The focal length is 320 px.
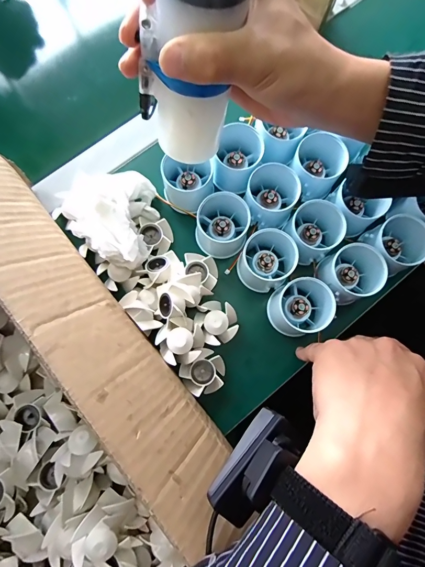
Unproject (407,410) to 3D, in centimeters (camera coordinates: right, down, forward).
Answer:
(12.1, 7.8, 20.1)

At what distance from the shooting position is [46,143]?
0.966 meters

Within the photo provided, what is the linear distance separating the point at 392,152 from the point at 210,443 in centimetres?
26.2

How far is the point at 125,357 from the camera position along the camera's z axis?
254 mm

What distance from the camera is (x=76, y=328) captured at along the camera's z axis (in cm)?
24.1

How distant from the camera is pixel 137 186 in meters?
0.328

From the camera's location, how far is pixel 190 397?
0.278m

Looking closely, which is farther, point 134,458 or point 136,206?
point 136,206

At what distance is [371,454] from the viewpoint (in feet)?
0.586

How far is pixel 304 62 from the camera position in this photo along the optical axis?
0.202 meters

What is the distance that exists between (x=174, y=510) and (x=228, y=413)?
12.6cm

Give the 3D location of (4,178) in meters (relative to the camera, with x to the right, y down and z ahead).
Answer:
(-0.185, -0.093, 0.288)

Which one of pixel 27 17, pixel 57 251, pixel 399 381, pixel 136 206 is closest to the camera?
pixel 399 381

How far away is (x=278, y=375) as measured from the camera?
328 mm

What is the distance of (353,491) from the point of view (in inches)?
6.61

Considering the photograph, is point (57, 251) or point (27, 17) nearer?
point (57, 251)

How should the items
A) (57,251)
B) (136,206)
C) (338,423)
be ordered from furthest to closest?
(136,206) > (57,251) > (338,423)

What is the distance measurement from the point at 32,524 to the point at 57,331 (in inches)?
6.90

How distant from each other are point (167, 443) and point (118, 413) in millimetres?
43

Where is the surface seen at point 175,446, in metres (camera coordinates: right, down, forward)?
(-0.027, 0.118, 0.236)

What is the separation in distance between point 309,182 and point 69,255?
24.1cm

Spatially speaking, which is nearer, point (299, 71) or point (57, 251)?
point (299, 71)

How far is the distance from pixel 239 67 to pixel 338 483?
0.237m
